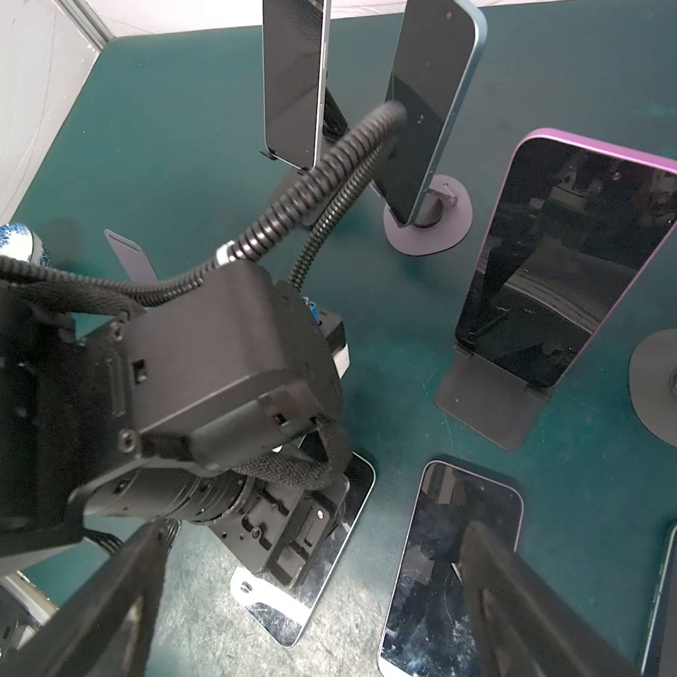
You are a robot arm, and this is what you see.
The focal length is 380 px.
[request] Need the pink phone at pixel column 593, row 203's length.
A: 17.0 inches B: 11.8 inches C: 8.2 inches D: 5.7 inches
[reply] D
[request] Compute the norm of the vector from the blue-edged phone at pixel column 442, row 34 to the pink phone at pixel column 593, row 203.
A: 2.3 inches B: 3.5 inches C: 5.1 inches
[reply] C
